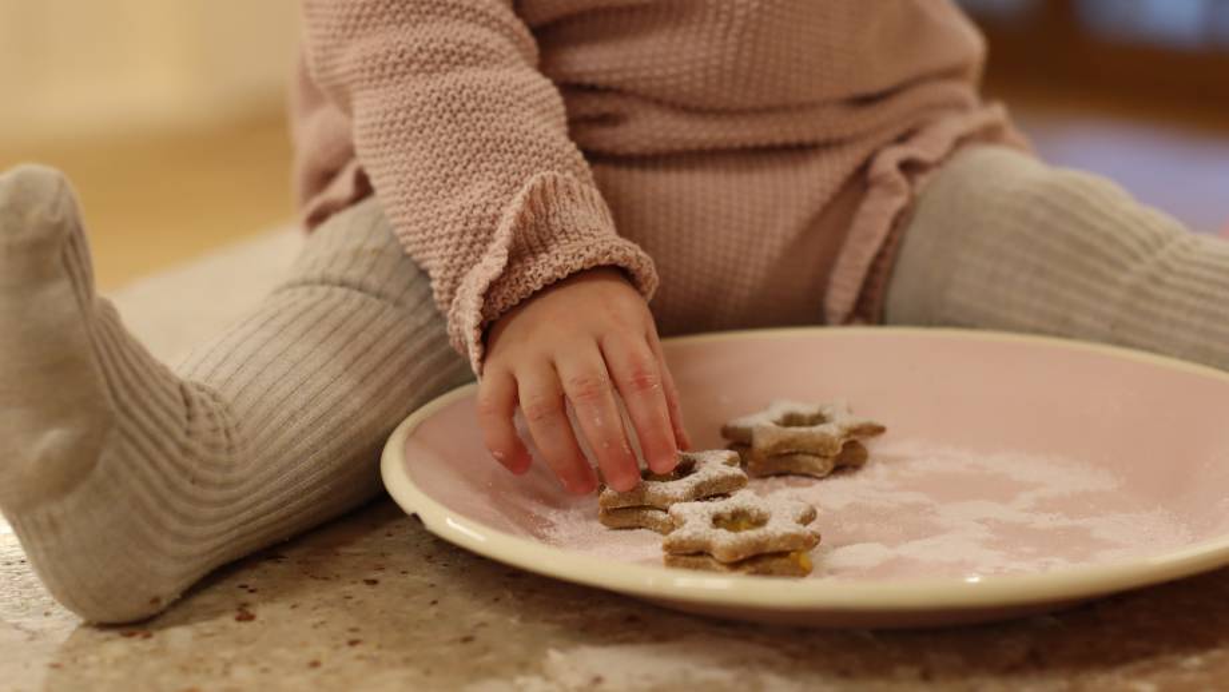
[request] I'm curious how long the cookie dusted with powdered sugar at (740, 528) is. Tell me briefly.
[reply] About 5 cm, I think.
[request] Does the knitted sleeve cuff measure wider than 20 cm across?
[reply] No.
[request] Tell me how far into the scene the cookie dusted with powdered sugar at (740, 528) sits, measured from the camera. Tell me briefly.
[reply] About 78 cm.
